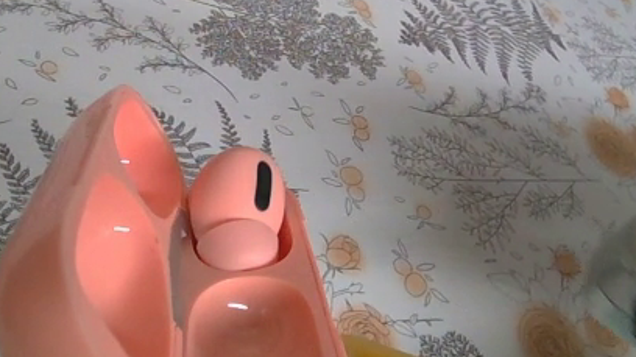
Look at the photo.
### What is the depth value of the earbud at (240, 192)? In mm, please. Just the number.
88

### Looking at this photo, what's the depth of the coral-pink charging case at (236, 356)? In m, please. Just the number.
0.07

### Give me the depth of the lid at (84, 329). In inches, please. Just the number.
2

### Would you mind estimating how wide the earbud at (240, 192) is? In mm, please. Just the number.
14

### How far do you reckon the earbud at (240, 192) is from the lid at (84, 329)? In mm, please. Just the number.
40

